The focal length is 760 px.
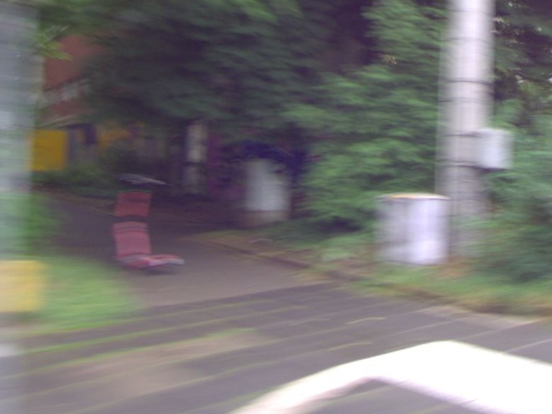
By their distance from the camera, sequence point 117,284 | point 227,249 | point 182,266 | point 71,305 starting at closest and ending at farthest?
point 71,305 < point 117,284 < point 182,266 < point 227,249

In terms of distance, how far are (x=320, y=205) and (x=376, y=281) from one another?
8.92ft

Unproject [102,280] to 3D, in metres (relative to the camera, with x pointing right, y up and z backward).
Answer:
(-1.95, -0.81, -9.05)

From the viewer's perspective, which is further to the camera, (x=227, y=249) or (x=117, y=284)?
(x=227, y=249)

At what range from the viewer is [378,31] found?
11.5 m

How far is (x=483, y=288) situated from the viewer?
7460 mm

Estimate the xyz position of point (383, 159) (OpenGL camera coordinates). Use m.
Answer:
(1.61, 0.68, -11.13)

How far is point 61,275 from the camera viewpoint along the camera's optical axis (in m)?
8.13

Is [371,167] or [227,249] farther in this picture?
[227,249]

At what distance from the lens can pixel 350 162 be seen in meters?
11.6

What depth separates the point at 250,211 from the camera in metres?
14.8

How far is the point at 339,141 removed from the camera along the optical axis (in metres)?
12.1

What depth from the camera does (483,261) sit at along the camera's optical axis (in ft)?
26.1

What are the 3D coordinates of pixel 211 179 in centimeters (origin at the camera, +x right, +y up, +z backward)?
(-195, 84, -2407)

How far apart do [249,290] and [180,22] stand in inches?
259

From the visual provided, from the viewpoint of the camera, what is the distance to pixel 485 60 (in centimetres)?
998

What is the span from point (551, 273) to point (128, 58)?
9369mm

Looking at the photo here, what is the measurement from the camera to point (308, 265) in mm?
10332

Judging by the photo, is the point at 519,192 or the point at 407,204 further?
the point at 407,204

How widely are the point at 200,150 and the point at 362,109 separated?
554 inches

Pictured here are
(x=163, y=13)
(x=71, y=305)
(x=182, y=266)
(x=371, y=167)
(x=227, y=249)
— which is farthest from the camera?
(x=163, y=13)

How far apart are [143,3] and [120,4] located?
684 mm

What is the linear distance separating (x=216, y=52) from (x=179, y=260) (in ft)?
12.8
